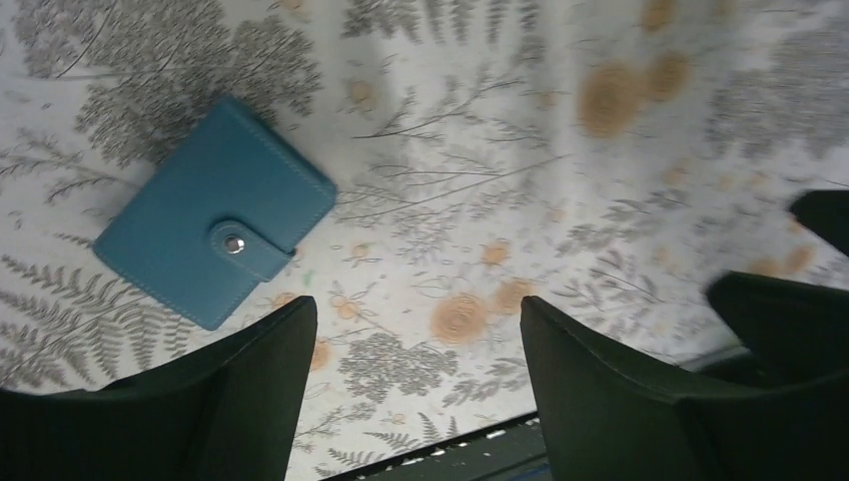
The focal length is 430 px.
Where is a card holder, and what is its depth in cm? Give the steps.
Position in the image: (204, 234)
Edge pixels: (152, 296), (286, 143)
Size in pixels = √((286 - 152)² + (296 - 143)²) = 203 px
Real size ≈ 10.6 cm
Distance = focal length · real size / size in pixels = 430 · 10.6 / 203 = 22.5 cm
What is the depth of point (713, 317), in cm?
36.4
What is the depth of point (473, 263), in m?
0.289
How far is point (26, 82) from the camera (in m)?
0.197
